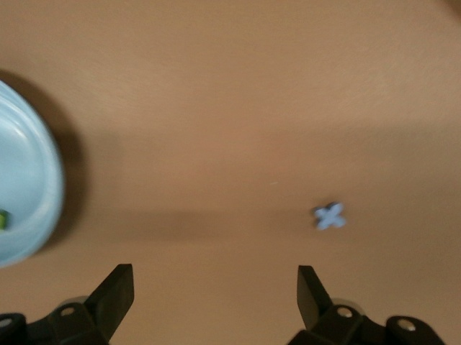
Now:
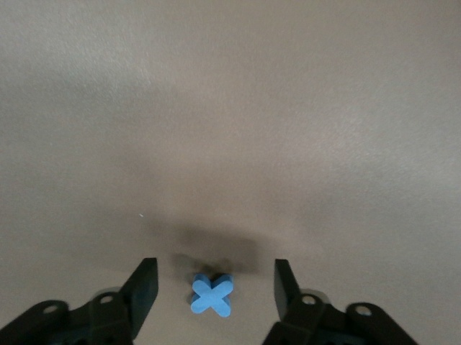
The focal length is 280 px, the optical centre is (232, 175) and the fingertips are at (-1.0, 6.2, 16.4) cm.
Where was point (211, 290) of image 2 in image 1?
[328, 212]
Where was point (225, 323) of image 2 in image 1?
[344, 230]
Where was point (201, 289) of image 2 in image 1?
[321, 214]
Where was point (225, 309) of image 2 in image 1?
[341, 221]
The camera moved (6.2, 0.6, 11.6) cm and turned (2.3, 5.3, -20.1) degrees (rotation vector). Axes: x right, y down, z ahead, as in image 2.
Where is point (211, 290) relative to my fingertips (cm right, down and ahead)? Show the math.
Same point in image 1: (328, 212)
Lens distortion: small
Corrected for the turn = (328, 212) rotated by (-2.3, -5.3, 20.1) degrees = (281, 248)
Parallax in x = 281 - 211 = 70 px
Pixels from centre = 281 - 232 = 49 px
Depth = (focal length * move right - pixels from centre * move ahead) / parallax = (280 * 6.2 - 49 * 11.6) / 70 = (1736 - 568.4) / 70 = 1167.6 / 70 = 16.7 cm
Right of the camera = (x - centre x) * depth / focal length = (211 - 232) * 16.7 / 280 = -1.3 cm
Down from the camera = (y - centre y) * depth / focal length = (290 - 175) * 16.7 / 280 = 6.9 cm
From the fingertips = (right, down, depth) - fingertips = (-1.3, 6.9, 16.7) - (-1.0, 6.2, 16.4) = (-0.3, 0.7, 0.3) cm
Between the fingers? yes
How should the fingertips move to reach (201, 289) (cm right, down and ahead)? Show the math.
Same point in image 1: (321, 214)
Lens distortion: small
Corrected for the turn = (321, 214) rotated by (-2.3, -5.3, 20.1) degrees = (274, 248)
Parallax in x = 274 - 201 = 73 px
Pixels from centre = 274 - 232 = 42 px
Depth = (focal length * move right - pixels from centre * move ahead) / parallax = (280 * 6.2 - 42 * 11.6) / 73 = (1736 - 487.2) / 73 = 1248.8 / 73 = 17.1 cm
Right of the camera = (x - centre x) * depth / focal length = (201 - 232) * 17.1 / 280 = -1.9 cm
Down from the camera = (y - centre y) * depth / focal length = (289 - 175) * 17.1 / 280 = 7.0 cm
From the fingertips = (right, down, depth) - fingertips = (-1.9, 7.0, 17.1) - (-1.0, 6.2, 16.4) = (-0.9, 0.8, 0.7) cm
Between the fingers? maybe
